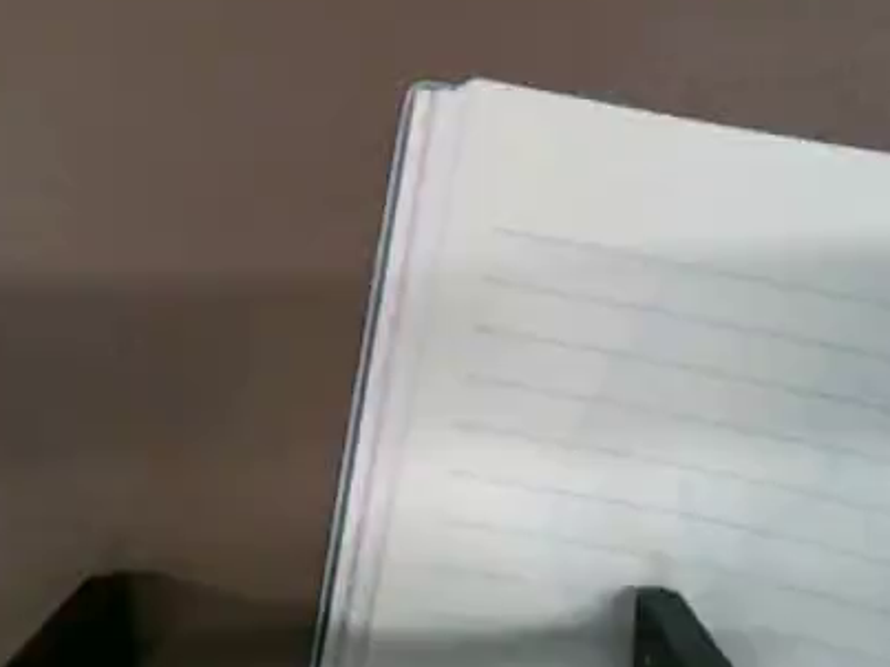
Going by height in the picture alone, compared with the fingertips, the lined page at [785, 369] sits higher.
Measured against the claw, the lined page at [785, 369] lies right.
